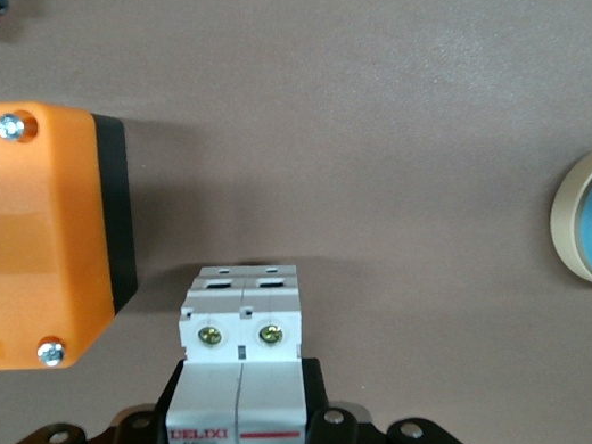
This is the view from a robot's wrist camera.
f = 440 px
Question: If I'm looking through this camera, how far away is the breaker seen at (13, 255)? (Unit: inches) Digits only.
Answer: 5

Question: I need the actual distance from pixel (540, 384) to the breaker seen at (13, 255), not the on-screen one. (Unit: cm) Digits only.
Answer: 22

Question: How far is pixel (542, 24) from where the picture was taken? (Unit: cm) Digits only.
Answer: 18

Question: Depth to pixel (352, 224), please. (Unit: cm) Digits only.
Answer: 19

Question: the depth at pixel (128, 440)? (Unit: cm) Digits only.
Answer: 11

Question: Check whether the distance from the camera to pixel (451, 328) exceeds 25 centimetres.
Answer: nope

